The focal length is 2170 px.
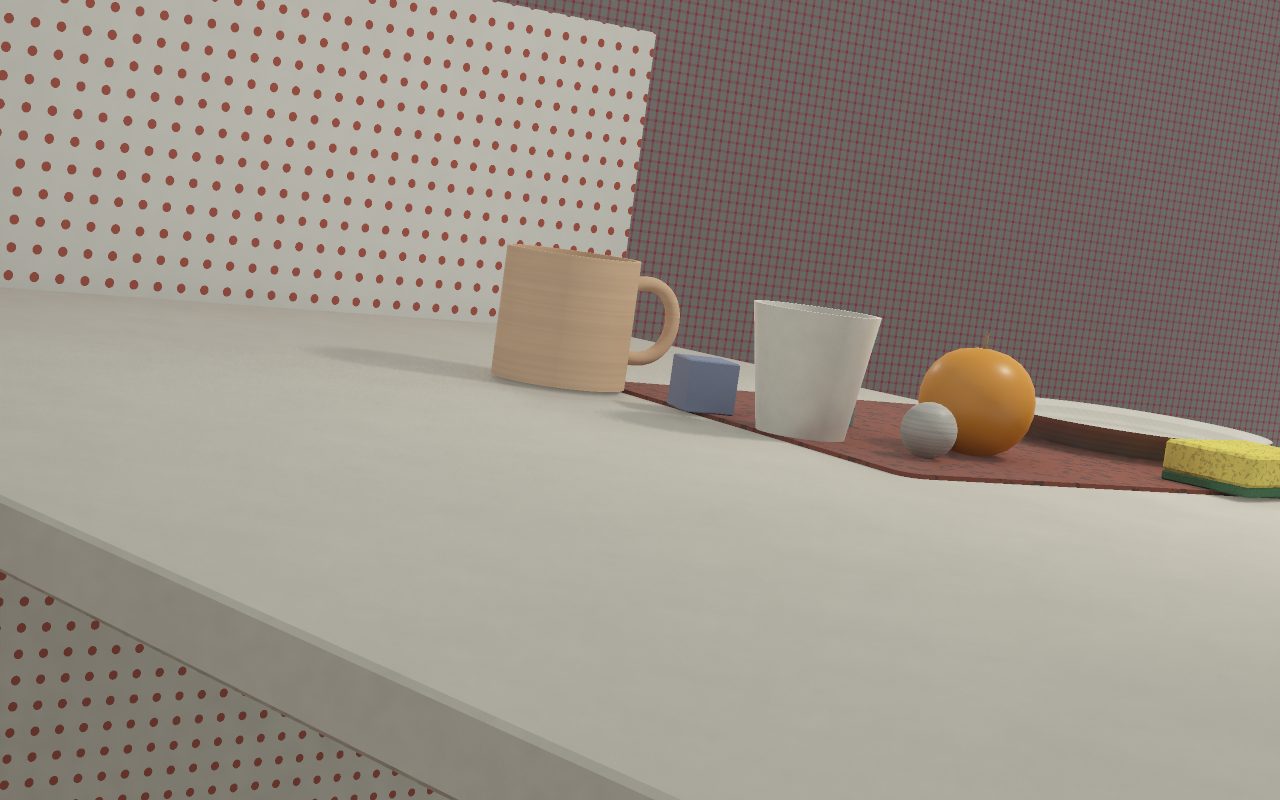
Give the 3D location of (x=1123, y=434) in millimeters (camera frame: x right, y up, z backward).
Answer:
(323, -23, -1452)

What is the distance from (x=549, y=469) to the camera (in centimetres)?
105.7

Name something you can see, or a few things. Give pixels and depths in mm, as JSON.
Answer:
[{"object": "plate", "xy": [1121, 421], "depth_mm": 1622}, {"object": "sponge", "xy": [1224, 466], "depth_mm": 1344}]

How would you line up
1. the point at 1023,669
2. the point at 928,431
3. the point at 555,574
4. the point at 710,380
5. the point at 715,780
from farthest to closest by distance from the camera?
the point at 710,380, the point at 928,431, the point at 555,574, the point at 1023,669, the point at 715,780

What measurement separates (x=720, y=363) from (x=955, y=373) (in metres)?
0.152

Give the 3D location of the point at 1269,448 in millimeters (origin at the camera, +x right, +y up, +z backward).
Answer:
(406, -31, -1402)

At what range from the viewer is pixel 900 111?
5790mm

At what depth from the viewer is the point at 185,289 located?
5.674 ft

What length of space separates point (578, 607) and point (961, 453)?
66.5 cm

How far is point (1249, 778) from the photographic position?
623 millimetres

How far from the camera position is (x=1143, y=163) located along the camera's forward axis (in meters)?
6.274

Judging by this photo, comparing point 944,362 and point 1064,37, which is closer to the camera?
point 944,362

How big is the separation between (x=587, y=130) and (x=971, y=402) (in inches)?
29.06

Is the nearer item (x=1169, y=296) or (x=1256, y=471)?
(x=1256, y=471)

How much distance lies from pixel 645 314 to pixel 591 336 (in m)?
4.054

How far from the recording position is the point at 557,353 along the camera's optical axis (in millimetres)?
1422

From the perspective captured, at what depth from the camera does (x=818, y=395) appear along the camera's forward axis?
1313 millimetres

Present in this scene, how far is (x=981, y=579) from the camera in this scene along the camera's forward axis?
907mm
